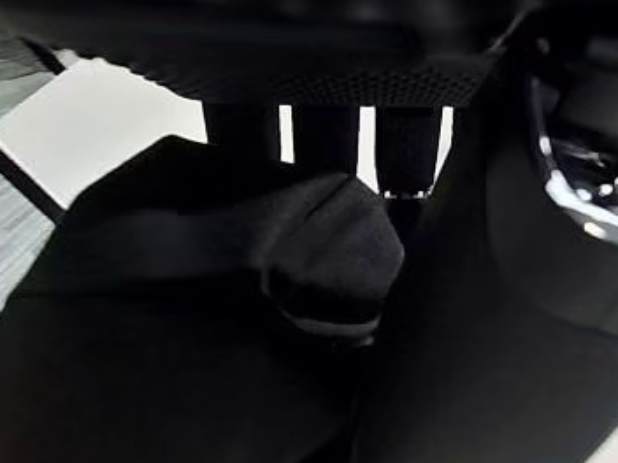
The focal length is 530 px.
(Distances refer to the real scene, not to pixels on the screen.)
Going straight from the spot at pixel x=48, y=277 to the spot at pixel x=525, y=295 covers 8 centimetres.
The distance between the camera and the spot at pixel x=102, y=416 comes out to 10 centimetres.
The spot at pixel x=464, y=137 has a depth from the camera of 7 centimetres.
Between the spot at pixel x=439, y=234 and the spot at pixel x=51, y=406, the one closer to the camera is the spot at pixel x=439, y=234.
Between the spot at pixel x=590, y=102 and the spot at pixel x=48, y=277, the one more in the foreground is the spot at pixel x=590, y=102.
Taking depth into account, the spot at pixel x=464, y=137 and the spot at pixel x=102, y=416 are 8 centimetres apart.
